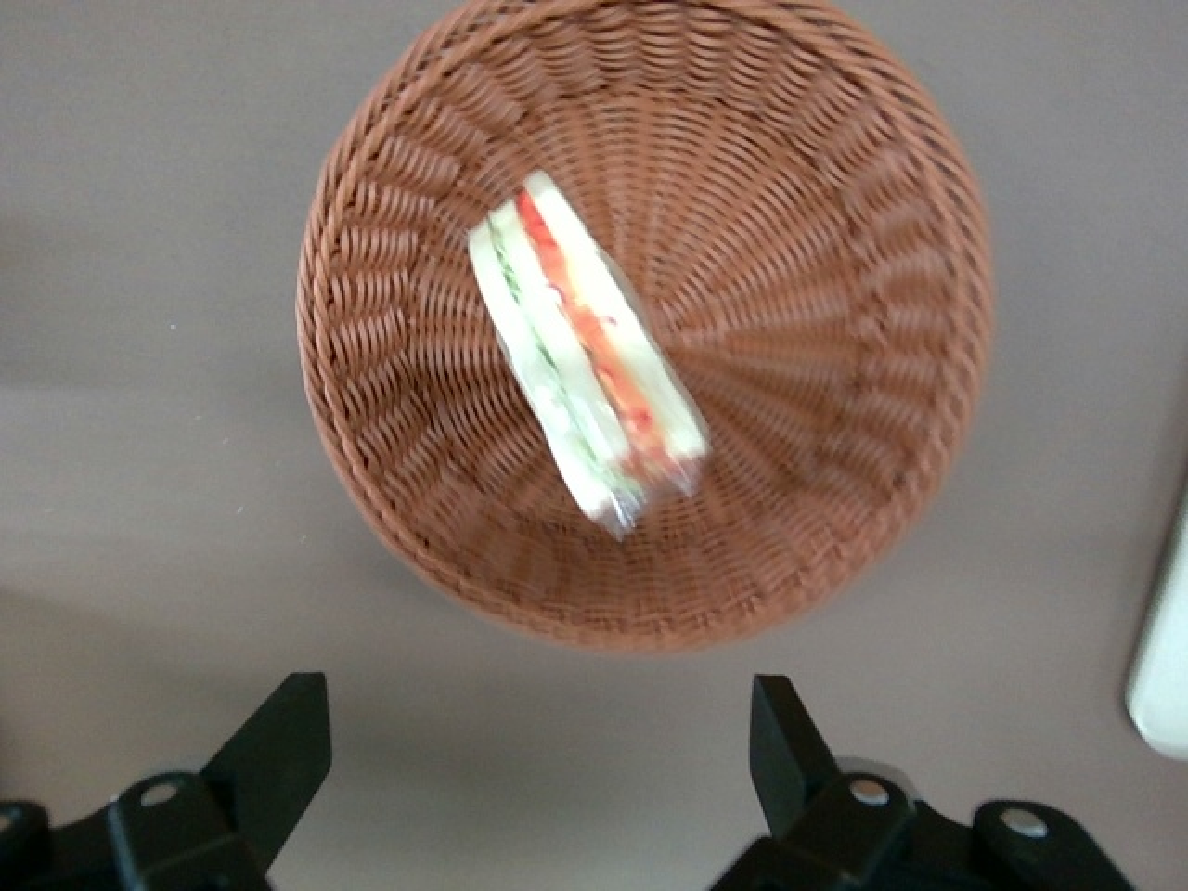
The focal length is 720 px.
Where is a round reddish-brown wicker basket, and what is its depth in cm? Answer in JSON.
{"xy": [836, 279], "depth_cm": 33.8}
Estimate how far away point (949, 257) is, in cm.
29.5
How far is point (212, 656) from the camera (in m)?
0.411
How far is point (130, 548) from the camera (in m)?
0.392
